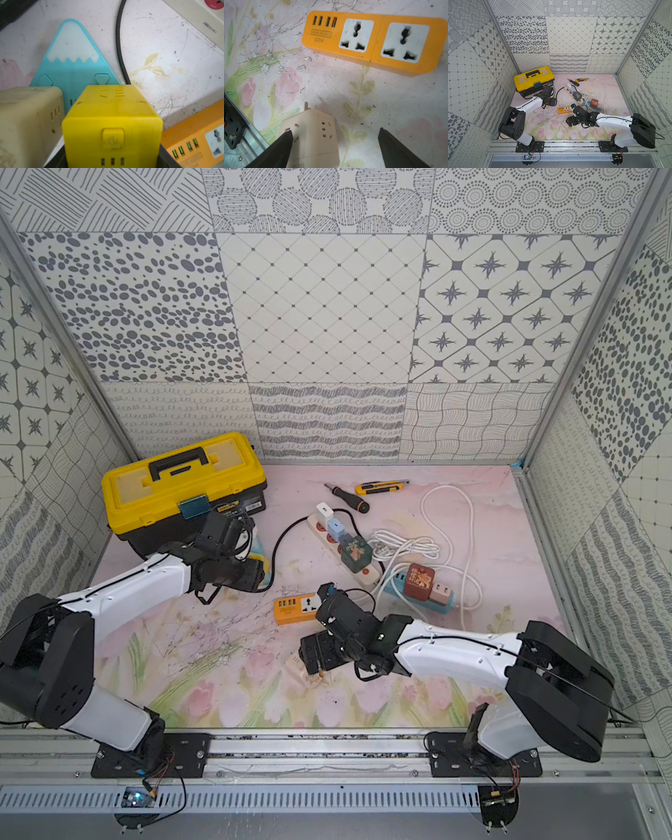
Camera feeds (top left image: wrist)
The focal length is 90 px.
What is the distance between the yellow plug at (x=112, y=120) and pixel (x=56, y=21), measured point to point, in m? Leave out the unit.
0.174
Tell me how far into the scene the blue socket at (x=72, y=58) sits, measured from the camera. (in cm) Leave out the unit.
11.4
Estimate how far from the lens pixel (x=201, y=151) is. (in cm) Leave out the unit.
12.9
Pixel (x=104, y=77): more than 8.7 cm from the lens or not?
Yes
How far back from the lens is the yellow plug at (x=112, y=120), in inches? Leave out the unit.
2.0
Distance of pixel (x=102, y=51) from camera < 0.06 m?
No
